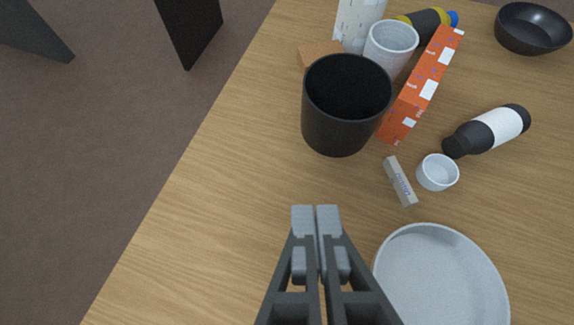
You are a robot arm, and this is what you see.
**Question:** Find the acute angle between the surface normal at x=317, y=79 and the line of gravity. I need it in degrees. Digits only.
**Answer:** 89

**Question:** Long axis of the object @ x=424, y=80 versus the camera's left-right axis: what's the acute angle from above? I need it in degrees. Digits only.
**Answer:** 57

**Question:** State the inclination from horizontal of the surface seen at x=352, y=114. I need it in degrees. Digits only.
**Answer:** 0

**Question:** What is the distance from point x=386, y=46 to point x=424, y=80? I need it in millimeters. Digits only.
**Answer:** 132

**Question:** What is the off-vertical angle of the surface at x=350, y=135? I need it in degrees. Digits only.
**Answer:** 1

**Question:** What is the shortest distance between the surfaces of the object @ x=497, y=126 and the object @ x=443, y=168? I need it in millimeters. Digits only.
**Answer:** 8

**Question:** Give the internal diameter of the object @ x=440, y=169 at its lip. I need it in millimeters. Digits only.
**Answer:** 39

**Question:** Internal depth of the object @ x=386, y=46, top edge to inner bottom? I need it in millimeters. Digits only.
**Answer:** 64

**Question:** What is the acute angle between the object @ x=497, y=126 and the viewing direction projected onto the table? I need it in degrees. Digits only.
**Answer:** 63

